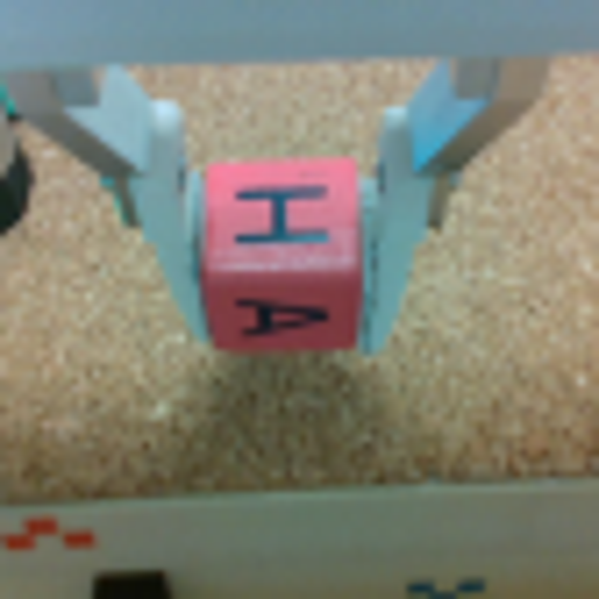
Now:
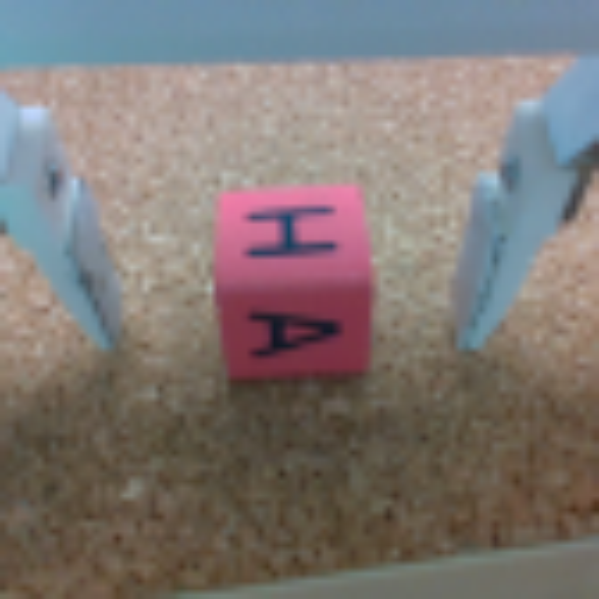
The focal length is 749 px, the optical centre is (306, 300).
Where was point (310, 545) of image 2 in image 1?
[301, 464]
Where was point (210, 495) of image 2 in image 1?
[222, 420]
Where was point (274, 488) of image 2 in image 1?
[275, 420]
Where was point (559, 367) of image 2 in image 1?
[529, 342]
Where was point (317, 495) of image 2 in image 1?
[311, 427]
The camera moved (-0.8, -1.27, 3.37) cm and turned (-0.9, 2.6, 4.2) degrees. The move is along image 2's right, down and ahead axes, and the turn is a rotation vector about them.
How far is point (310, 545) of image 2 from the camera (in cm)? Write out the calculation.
Same point in image 1: (301, 464)
Lens distortion: small
Corrected for the turn = (301, 464) rotated by (0.9, -2.6, -4.2) degrees = (279, 453)
Disparity in y = 453 - 545 = -92 px
Pixels from centre = 453 - 300 = 153 px
Depth = (focal length * move down - pixels from centre * move ahead) / disparity = (749 * (-1.27) - 153 * 3.37) / (-92) = (-951.23 - 515.61) / (-92) = -1466.84 / (-92) = 15.9 cm
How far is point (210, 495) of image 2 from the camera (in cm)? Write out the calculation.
Same point in image 1: (222, 420)
Lens distortion: small
Corrected for the turn = (222, 420) rotated by (0.9, -2.6, -4.2) degrees = (196, 416)
Disparity in y = 416 - 495 = -79 px
Pixels from centre = 416 - 300 = 116 px
Depth = (focal length * move down - pixels from centre * move ahead) / disparity = (749 * (-1.27) - 116 * 3.37) / (-79) = (-951.23 - 390.92) / (-79) = -1342.15 / (-79) = 17.0 cm
